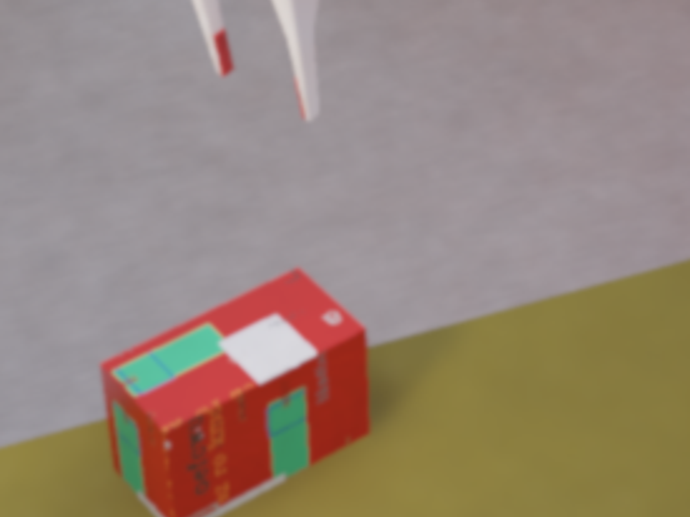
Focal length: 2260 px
Determine the distance from point <440, 503> to the box seen at <237, 400>. [centimeters] No need to be exact. Just the number.
=> 13
What distance separates point <146, 139> from the camera? [centimeters] No need to be exact. Just the number.
=> 247
Find the distance between the box seen at <237, 400> and the camera. [centimeters] No need to be exact. Just the number.
=> 114
Compare the depth of point <312, 367> and point <26, 86>. Which is farther?
=> point <26, 86>
How far does point <440, 503> lie from the point of view of this shot? [centimeters] No need to be exact. Just the number.
=> 119
